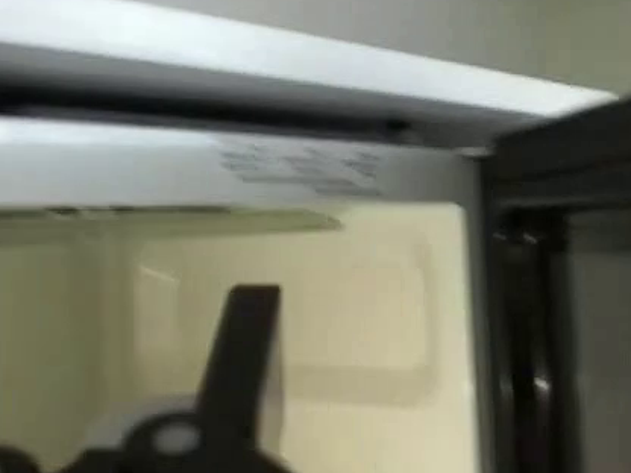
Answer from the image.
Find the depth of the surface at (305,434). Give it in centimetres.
It's roughly 68.0 centimetres from the lens.

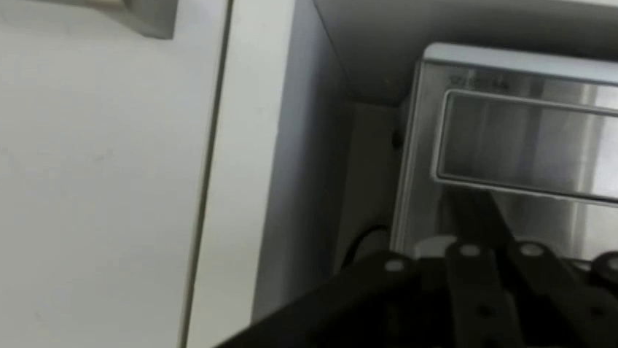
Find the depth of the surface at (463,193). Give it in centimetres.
It's roughly 15.7 centimetres from the lens.

